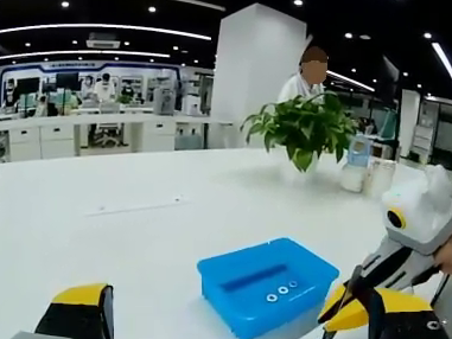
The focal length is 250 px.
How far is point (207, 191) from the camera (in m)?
0.72
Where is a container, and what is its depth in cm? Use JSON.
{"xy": [260, 287], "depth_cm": 34.5}
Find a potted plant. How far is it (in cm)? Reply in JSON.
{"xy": [313, 127], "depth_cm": 75.8}
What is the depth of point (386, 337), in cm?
6.6
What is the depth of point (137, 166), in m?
0.88
